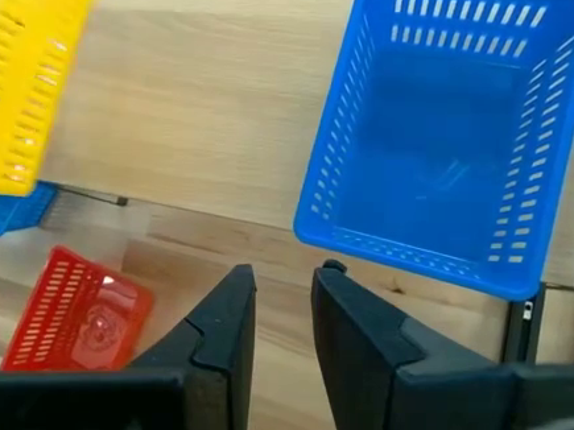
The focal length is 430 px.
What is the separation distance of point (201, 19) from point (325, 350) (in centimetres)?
29.6

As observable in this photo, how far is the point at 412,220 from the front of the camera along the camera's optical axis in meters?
0.27

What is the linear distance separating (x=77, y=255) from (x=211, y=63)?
0.25 metres

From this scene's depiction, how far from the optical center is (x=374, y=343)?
0.07m

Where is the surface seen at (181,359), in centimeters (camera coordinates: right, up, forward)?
(-1.5, -2.0, 5.9)

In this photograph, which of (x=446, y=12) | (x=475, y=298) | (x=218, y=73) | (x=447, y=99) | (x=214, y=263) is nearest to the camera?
(x=446, y=12)

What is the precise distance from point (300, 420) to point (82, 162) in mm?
305

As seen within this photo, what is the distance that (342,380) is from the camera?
0.275ft

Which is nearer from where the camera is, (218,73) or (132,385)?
(132,385)

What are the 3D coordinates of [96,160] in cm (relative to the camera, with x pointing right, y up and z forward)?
(-14.7, 4.2, 31.7)

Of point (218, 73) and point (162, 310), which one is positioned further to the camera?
point (162, 310)

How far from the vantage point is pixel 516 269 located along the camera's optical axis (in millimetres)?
218

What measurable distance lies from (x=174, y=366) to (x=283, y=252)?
1.246 ft

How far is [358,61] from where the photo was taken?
10.05 inches

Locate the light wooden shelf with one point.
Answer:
(197, 114)

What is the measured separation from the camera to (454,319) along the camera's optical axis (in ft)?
1.32

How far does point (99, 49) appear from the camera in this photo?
33.1 centimetres

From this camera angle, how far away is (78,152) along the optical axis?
321 millimetres
